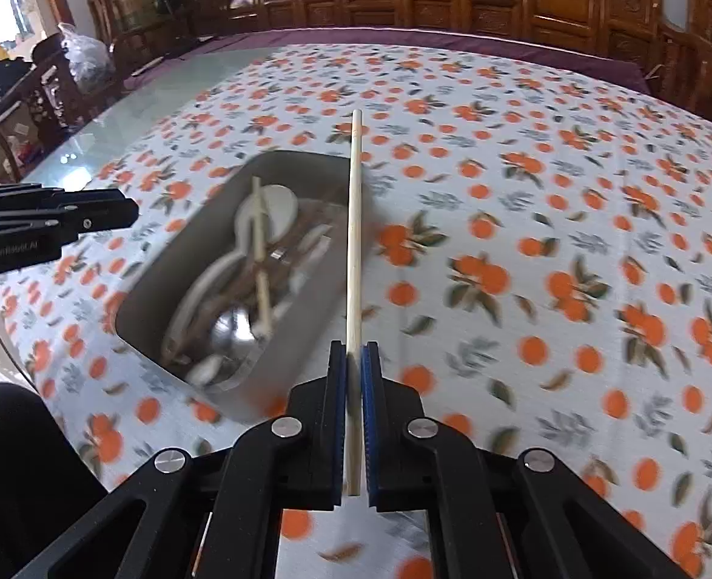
What's the z-distance of pixel column 215, row 373 from the camera (centimetres)? No need to be exact.
24 cm
If I'm looking through this camera, how far away is pixel column 281, row 456 (centimetres)? No need to be exact.
7 cm
distance camera pixel column 540, row 148
(in centimetres) No need to be exact.
36 cm
